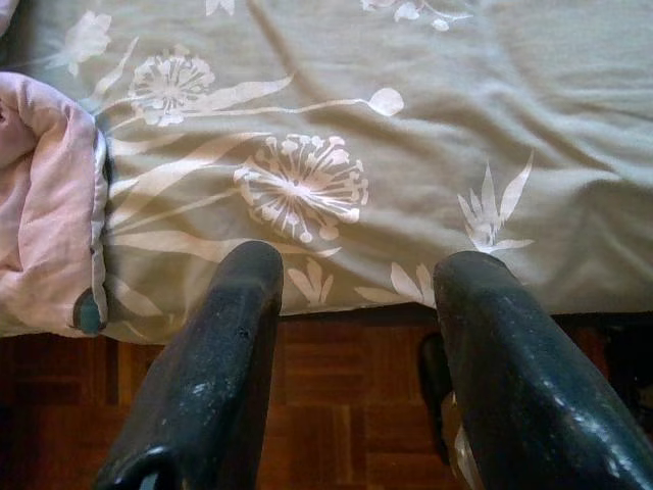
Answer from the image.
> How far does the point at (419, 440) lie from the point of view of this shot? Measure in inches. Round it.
27in
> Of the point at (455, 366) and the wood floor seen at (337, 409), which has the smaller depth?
the point at (455, 366)
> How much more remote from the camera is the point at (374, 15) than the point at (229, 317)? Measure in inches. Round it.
8in
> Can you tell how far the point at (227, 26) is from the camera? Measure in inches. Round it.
11in
